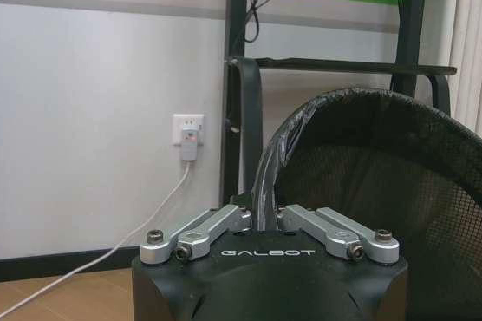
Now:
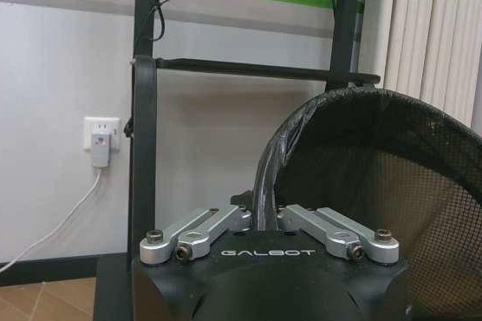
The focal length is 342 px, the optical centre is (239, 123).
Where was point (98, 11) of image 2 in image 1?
[185, 16]
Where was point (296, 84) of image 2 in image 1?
[360, 78]
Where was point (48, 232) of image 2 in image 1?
[141, 222]
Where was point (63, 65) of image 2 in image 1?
[155, 67]
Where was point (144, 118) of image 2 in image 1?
[250, 114]
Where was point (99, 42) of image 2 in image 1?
[185, 44]
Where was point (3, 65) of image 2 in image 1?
[103, 69]
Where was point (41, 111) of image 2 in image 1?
[135, 110]
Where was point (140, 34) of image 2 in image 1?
[234, 36]
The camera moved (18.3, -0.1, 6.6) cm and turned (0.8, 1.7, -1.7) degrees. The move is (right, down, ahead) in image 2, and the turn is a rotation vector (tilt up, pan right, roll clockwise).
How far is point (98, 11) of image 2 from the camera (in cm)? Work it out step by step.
Match in image 1: (185, 16)
Lens distortion: small
Without the rotation = (185, 16) rotated by (-0.8, -1.7, 1.7) degrees = (178, 19)
Disparity in x = 178 − 98 = 80 px
Pixels from centre = 178 − 239 = -61 px
Depth = (focal length × move right − pixels from centre × move ahead) ÷ disparity = (342 × 18.3 − (-61) × 6.6) ÷ 80 = (6258.6 − (-402.6)) ÷ 80 = 6661.2 ÷ 80 = 83.3 cm
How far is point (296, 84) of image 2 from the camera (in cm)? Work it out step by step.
Match in image 1: (360, 78)
Lens distortion: small
Without the rotation = (360, 78) rotated by (-0.8, -1.7, 1.7) degrees = (350, 87)
Disparity in x = 350 − 296 = 54 px
Pixels from centre = 350 − 239 = 111 px
Depth = (focal length × move right − pixels from centre × move ahead) ÷ disparity = (342 × 18.3 − 111 × 6.6) ÷ 54 = (6258.6 − 732.6) ÷ 54 = 5526 ÷ 54 = 102.3 cm
